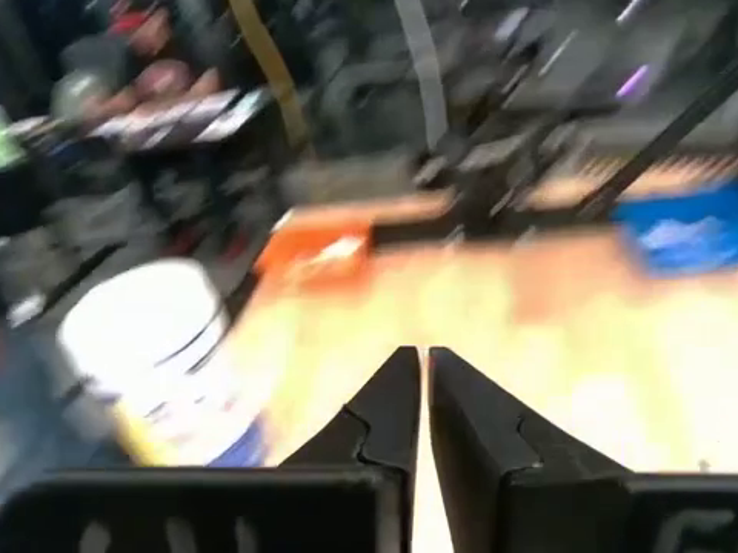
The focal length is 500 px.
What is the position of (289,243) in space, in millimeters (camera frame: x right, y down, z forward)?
(-130, -54, 825)

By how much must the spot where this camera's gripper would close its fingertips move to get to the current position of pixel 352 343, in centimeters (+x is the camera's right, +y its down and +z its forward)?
(-3.2, 6.3, 50.8)

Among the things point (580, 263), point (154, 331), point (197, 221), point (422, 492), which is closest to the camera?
point (154, 331)

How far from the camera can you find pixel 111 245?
301.9 cm

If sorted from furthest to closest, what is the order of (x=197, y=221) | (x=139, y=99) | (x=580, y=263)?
1. (x=197, y=221)
2. (x=139, y=99)
3. (x=580, y=263)

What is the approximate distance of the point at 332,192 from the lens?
296.3cm

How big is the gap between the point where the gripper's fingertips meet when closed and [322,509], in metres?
0.076

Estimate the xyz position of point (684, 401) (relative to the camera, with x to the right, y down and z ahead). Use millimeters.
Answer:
(294, 117, 452)

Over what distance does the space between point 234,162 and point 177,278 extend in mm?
2001

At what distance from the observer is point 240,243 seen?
2.628 m

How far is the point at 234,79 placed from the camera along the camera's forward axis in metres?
2.772

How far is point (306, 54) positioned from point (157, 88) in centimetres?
101.9

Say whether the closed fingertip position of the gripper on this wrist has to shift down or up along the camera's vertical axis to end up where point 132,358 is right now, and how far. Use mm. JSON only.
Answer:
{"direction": "down", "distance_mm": 39}

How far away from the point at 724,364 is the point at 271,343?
50.7 cm

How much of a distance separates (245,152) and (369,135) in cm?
117.8

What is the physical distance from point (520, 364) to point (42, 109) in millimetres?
3418

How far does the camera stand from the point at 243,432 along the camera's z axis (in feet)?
1.439

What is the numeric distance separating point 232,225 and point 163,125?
1.820 feet

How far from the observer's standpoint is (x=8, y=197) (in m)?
2.665

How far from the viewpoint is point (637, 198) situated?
68.5cm

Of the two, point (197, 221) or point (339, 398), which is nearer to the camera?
point (339, 398)

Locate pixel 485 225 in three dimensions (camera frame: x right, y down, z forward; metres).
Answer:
(0.179, -0.079, 0.766)

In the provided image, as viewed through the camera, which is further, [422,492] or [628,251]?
[628,251]

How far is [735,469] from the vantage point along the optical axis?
0.391 metres

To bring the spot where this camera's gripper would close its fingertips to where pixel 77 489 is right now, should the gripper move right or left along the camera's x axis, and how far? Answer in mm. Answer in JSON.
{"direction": "left", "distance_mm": 33}

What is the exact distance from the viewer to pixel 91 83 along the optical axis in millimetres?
2933

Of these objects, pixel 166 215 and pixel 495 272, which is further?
pixel 166 215
